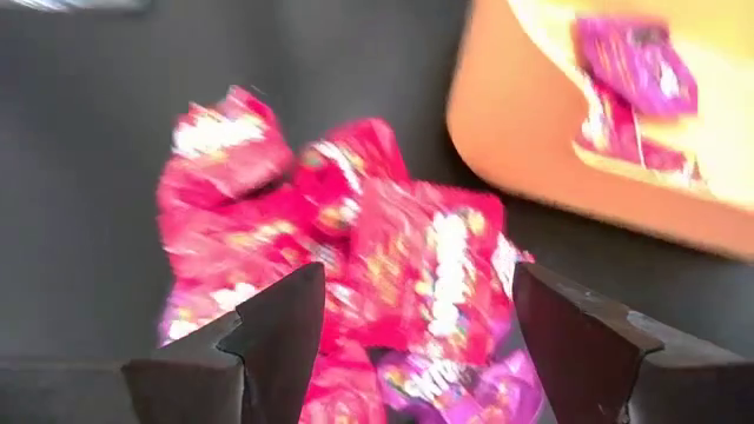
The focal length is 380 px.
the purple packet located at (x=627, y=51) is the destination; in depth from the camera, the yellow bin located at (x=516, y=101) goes farther
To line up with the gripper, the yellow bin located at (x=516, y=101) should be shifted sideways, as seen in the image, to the left.
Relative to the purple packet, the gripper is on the left.
